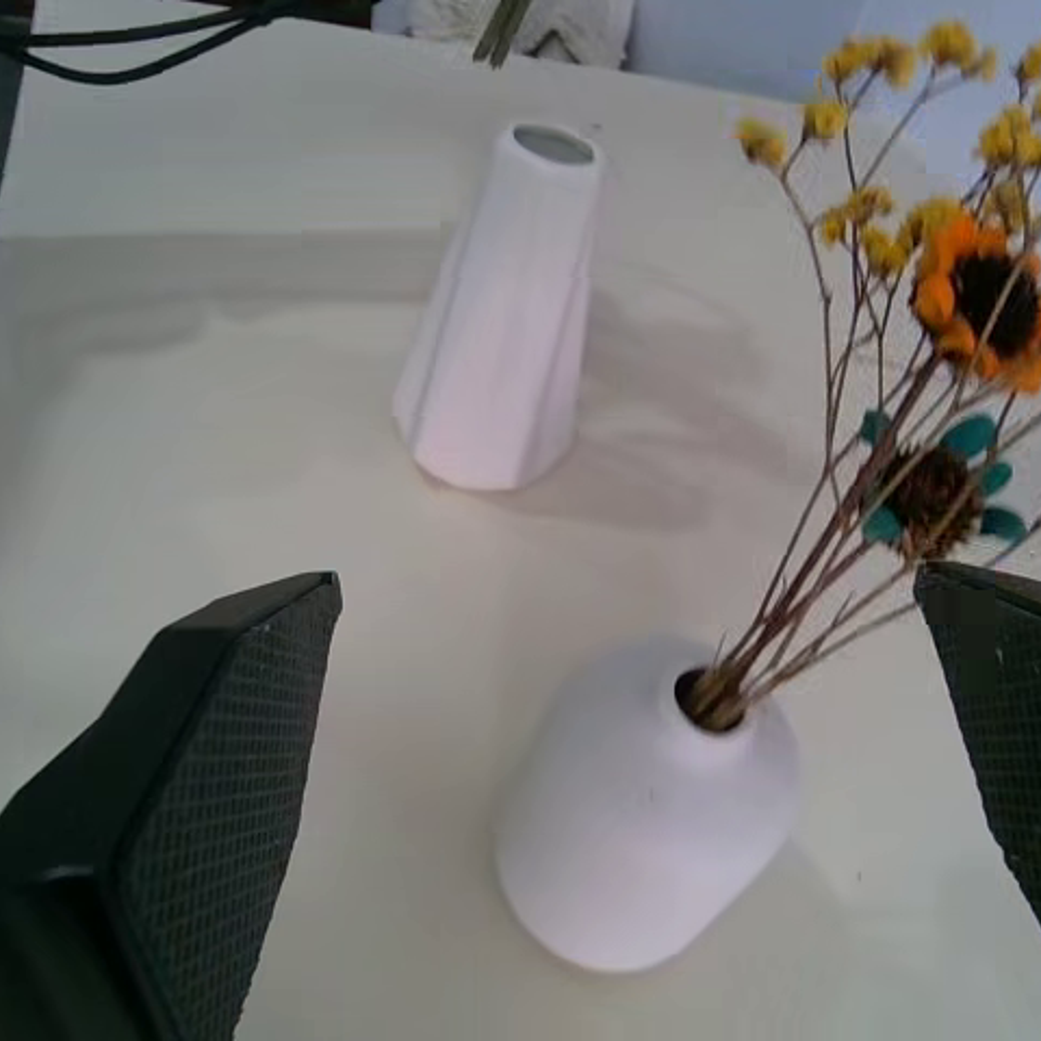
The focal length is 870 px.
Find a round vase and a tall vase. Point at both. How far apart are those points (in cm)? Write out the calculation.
Round vase: at (645, 838), depth ≈ 20.8 cm
Tall vase: at (504, 306), depth ≈ 32.4 cm
Offset across the image ≈ 16.2 cm
Depth offset = 32.4 - 20.8 = 11.6 cm
Distance = √(offset across the image² + depth offset²) = √(16.2² + 11.6²) = 19.9 cm
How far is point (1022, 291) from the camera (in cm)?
15.8
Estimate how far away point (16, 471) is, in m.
0.32
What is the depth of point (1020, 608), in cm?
8.2
